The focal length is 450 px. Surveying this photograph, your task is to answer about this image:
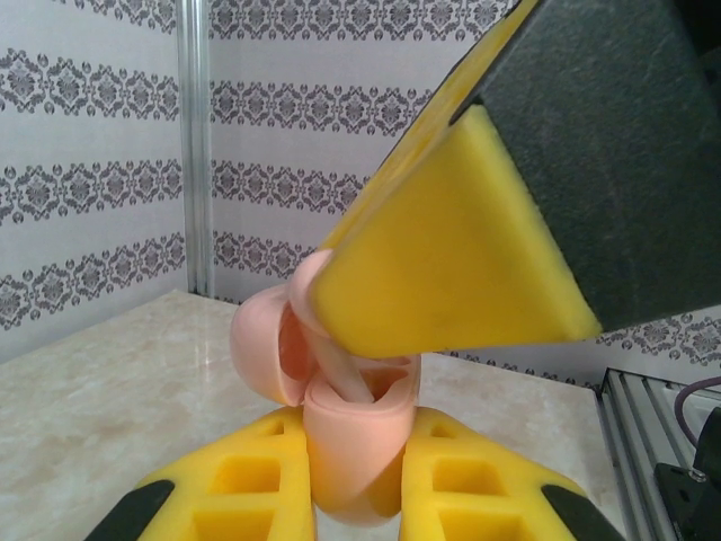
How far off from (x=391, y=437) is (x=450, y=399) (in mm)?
506

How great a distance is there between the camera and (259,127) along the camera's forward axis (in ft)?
2.487

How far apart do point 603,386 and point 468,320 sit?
2.316ft

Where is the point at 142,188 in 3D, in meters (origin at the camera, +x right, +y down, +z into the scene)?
(-0.347, -0.141, 0.728)

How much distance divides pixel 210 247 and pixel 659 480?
0.764 metres

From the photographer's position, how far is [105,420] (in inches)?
18.25

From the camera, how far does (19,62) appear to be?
1.731ft

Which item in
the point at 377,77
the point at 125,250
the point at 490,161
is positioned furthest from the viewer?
the point at 125,250

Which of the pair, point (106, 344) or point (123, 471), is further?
point (106, 344)

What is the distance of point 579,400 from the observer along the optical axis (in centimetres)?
56.8

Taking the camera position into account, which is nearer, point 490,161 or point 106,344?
point 490,161

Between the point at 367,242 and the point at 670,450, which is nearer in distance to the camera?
the point at 367,242

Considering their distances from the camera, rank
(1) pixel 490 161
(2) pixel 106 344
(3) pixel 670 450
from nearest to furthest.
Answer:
(1) pixel 490 161
(3) pixel 670 450
(2) pixel 106 344

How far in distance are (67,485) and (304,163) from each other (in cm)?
54.5

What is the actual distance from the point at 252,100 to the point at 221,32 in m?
0.123

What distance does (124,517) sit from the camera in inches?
2.14

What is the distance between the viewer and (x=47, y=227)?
1.943 ft

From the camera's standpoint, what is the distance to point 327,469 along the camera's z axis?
0.077 metres

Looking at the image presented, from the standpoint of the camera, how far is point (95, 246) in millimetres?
665

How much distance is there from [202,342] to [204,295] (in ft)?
0.831

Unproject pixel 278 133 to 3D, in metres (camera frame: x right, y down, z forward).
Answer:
(-0.125, -0.237, 0.748)

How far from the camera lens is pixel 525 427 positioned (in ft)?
1.657

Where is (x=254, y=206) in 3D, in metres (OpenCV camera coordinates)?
(-0.180, -0.122, 0.805)
